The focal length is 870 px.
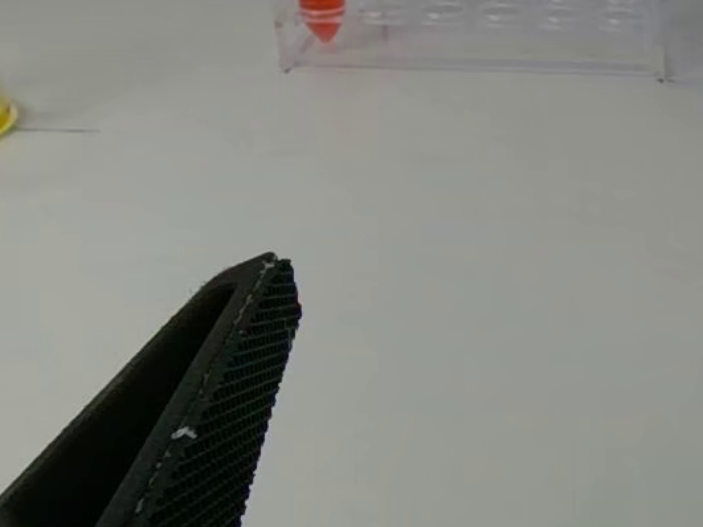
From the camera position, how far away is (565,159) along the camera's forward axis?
0.43 metres

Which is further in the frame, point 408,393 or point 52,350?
point 52,350

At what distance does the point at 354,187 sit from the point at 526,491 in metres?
0.21

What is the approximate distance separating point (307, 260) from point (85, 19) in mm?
359

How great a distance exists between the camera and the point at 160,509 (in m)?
0.09

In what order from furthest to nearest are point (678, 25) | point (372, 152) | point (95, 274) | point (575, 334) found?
1. point (678, 25)
2. point (372, 152)
3. point (95, 274)
4. point (575, 334)

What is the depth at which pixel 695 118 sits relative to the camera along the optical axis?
0.46 m

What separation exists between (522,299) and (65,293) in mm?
187

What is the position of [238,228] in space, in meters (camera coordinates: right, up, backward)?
(-0.048, 0.015, -0.415)

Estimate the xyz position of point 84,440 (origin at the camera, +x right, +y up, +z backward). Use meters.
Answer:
(-0.027, -0.018, -0.096)

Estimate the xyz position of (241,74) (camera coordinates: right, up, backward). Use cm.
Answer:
(-6.2, 11.4, -55.8)

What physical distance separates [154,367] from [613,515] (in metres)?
0.19

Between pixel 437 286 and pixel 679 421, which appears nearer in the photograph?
pixel 679 421

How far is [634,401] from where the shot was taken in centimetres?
29.2

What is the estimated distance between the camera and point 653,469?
10.46 inches

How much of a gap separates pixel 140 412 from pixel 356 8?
0.52 meters

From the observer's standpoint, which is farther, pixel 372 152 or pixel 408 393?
pixel 372 152

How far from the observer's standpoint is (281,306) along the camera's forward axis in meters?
0.13

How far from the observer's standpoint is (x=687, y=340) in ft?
1.02

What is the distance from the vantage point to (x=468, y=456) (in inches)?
11.13

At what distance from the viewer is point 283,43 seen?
55.6cm

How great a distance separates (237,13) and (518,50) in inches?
8.42

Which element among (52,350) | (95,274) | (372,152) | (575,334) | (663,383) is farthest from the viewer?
(372,152)
